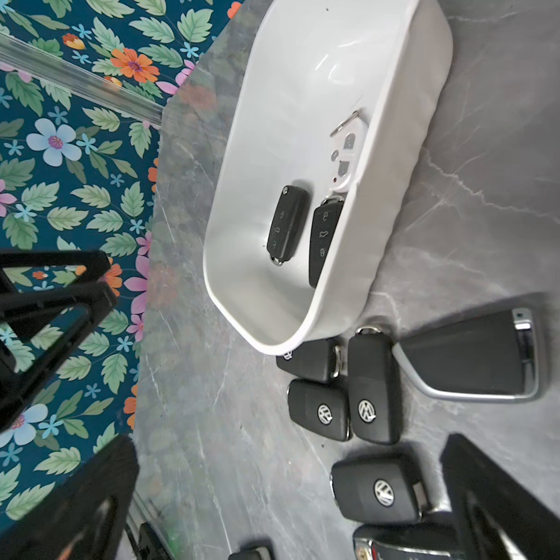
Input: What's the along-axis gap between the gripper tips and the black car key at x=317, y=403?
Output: 104 mm.
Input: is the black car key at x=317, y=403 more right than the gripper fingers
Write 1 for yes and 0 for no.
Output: 1
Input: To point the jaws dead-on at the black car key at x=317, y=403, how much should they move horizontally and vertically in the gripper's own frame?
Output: 28 mm right, 95 mm down.
